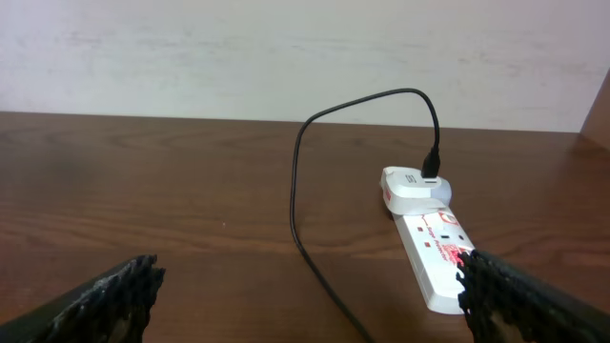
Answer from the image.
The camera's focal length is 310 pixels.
Question: To grab the white adapter at 416,195, do I steer left or right?
Answer: right

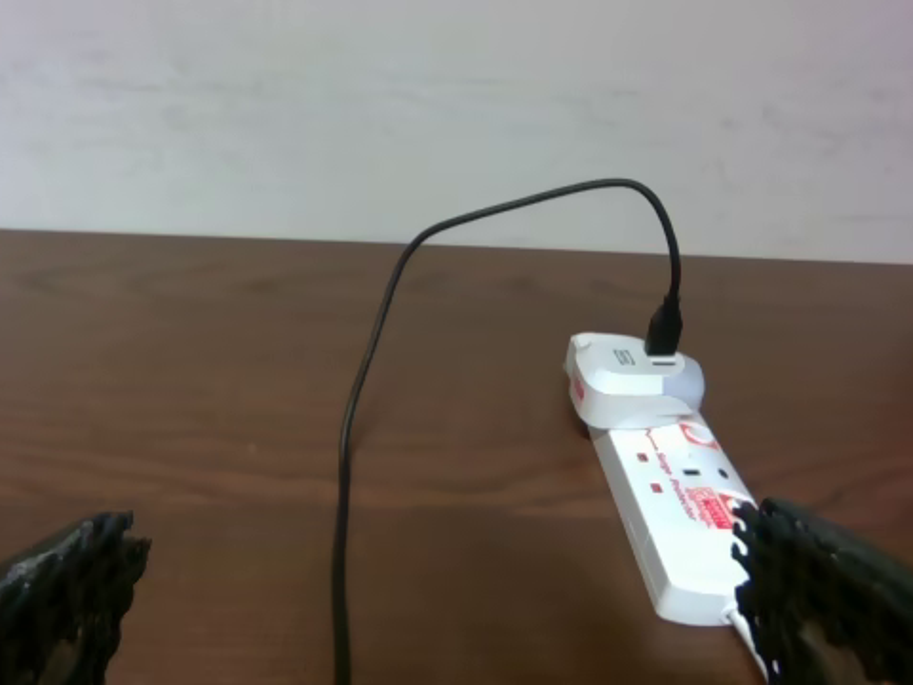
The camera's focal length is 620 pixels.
Question: To grab the white adapter at 679,488, do I steer left or right?
Answer: right

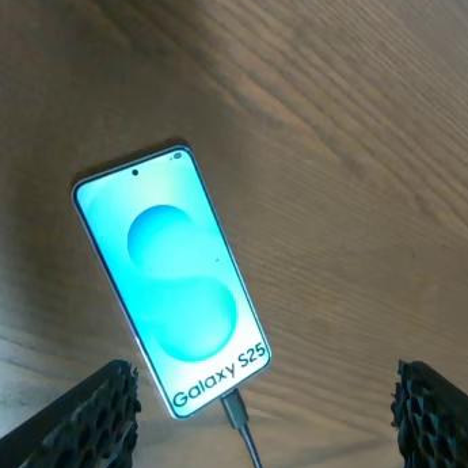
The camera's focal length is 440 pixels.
Question: To grab the phone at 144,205, do I steer left or right?
Answer: left

